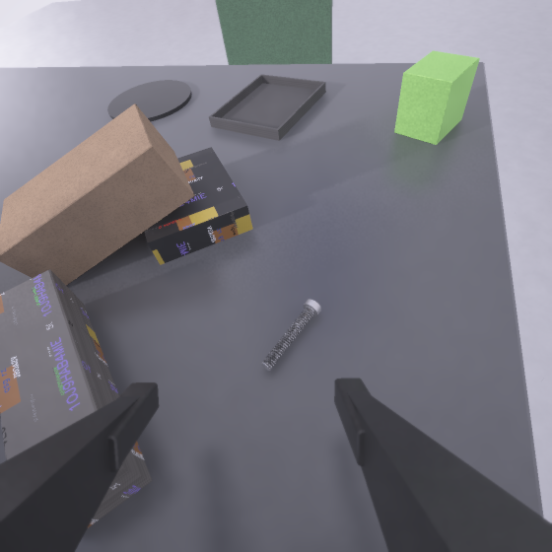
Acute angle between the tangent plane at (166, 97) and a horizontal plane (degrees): 0
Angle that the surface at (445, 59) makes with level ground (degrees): 0
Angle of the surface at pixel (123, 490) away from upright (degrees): 0
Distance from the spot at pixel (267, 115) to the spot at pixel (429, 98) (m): 0.144
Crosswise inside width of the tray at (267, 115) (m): 0.072
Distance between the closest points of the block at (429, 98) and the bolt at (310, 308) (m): 0.178
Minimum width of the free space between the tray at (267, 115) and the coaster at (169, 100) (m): 0.056
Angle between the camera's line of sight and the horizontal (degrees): 51
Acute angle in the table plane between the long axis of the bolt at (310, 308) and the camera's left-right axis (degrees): 53
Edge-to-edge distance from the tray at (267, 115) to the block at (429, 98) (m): 0.087
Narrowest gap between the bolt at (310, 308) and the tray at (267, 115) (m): 0.175
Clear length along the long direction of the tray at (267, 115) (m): 0.090
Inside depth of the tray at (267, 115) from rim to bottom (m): 0.008
